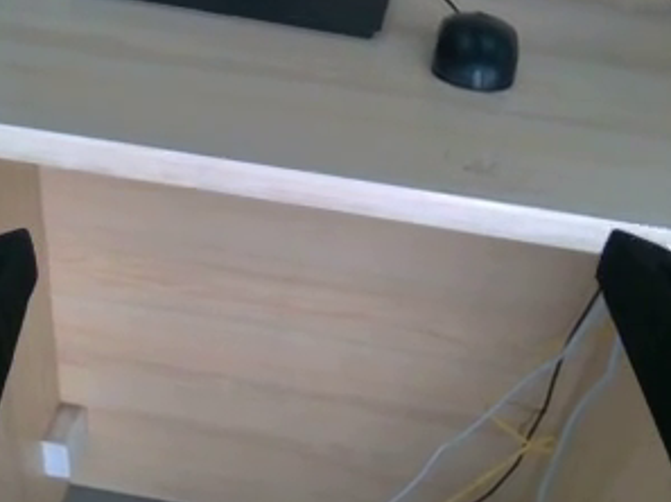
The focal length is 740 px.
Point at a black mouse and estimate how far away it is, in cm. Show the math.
Position in the image: (477, 46)
Endpoints: (436, 43), (516, 59)
Span in the image = √((516 − 436)² + (59 − 43)²) = 82 px
Physical span ≈ 4.8 cm
Distance = focal length × physical span / span in the image = 740 × 4.8 / 82 = 43.3 cm
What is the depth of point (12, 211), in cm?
80.8
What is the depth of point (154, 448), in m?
1.141
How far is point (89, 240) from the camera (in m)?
0.914
